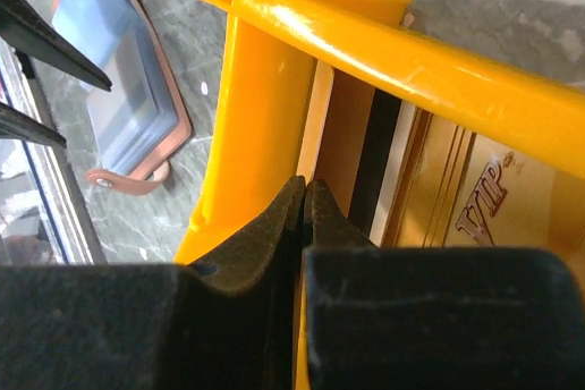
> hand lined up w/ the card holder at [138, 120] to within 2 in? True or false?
false
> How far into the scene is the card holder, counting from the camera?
10.6 in
